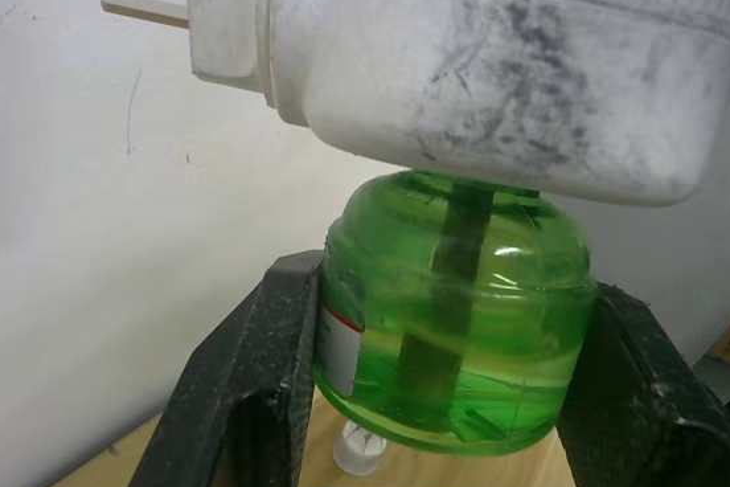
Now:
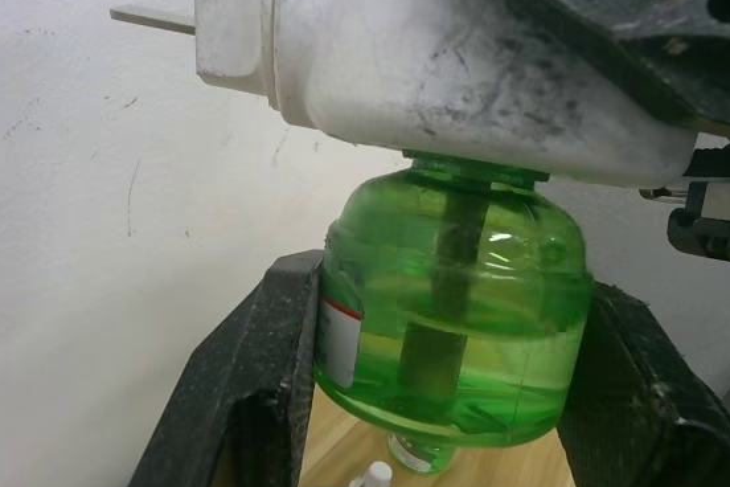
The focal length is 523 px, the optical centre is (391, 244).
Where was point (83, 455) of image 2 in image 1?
[76, 387]
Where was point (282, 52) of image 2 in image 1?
moved
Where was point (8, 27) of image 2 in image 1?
out of view
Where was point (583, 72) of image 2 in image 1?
moved
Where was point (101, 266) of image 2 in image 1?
[98, 185]
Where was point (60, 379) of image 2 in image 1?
[53, 304]
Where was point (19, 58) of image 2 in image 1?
out of view
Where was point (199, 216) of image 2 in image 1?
[200, 140]
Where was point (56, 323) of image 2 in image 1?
[49, 243]
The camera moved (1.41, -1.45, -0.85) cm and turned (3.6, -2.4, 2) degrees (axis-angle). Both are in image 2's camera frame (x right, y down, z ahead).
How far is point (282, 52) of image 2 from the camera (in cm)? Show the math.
Match in image 1: it moved, so can't triangulate
Depth by eye: about 6.3 cm
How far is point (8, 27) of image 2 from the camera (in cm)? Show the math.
Match in image 1: out of view, so can't triangulate
Depth by eye: about 14.7 cm
